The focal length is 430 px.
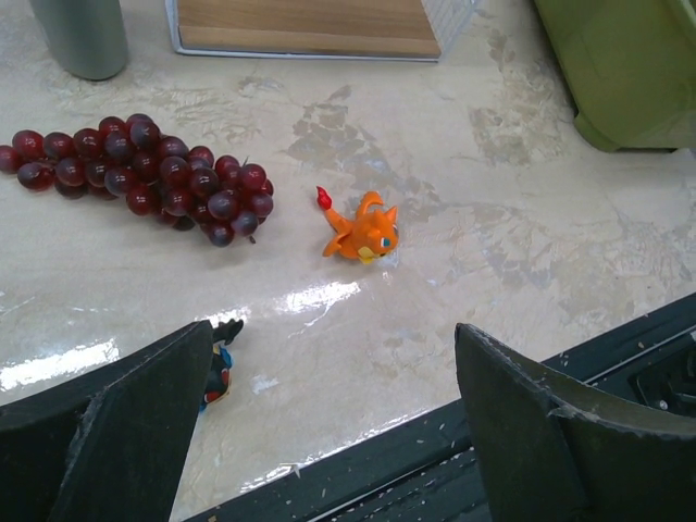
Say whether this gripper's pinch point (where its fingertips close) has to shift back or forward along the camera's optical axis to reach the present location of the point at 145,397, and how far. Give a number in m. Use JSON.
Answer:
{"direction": "back", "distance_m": 0.050}

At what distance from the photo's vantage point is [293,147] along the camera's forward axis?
40.7 cm

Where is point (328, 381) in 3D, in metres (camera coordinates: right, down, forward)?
(-0.021, 0.096, 0.348)

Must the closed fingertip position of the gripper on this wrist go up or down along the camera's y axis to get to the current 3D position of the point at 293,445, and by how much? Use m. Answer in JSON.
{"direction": "down", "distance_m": 0.115}

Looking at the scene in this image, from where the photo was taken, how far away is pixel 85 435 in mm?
77

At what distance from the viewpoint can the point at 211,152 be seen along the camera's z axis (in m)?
0.34

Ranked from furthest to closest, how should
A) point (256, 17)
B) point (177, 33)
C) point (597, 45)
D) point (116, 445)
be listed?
point (597, 45) → point (256, 17) → point (177, 33) → point (116, 445)

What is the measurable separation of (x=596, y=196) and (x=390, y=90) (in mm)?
292

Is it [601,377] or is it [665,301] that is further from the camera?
[665,301]

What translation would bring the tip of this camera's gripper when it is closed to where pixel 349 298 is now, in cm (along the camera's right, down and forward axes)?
(0.3, 0.6, 22.9)

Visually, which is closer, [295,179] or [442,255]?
[295,179]

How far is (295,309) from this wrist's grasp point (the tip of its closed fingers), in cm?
21.4

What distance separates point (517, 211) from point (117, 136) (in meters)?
0.40

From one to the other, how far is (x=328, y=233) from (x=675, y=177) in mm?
536

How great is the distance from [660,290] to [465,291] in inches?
11.12

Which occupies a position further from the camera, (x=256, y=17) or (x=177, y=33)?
(x=256, y=17)

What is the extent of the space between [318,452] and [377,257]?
163mm

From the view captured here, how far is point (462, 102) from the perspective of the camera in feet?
1.65

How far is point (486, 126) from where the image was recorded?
50.4 cm

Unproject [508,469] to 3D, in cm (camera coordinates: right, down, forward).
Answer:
(3.6, 4.9, 10.0)

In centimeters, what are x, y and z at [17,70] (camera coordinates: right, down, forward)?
(-27.6, -15.9, 34.4)

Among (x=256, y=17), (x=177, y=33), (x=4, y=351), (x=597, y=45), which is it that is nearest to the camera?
(x=4, y=351)

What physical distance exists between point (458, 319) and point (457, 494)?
151 millimetres

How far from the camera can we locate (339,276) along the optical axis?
0.38 meters

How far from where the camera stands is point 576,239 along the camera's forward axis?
0.49 metres

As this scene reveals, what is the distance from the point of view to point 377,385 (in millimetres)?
361

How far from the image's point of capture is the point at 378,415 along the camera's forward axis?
0.35 m
